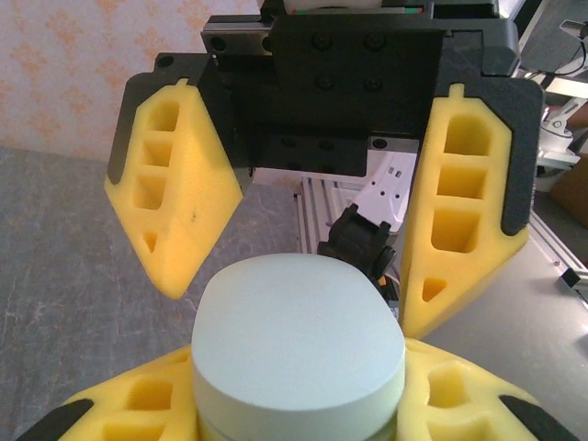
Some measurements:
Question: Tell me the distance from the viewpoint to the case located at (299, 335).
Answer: 6.8 cm.

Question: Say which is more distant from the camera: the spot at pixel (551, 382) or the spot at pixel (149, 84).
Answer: The spot at pixel (551, 382).

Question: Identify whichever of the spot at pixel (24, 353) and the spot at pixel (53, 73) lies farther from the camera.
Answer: The spot at pixel (53, 73).

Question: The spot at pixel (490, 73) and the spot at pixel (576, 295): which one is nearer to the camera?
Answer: The spot at pixel (490, 73).

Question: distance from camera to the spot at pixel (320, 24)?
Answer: 11.2 cm.

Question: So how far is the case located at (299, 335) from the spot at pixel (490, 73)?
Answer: 8.4 cm.

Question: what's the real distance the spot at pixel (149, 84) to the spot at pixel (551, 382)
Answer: 63.2 cm.

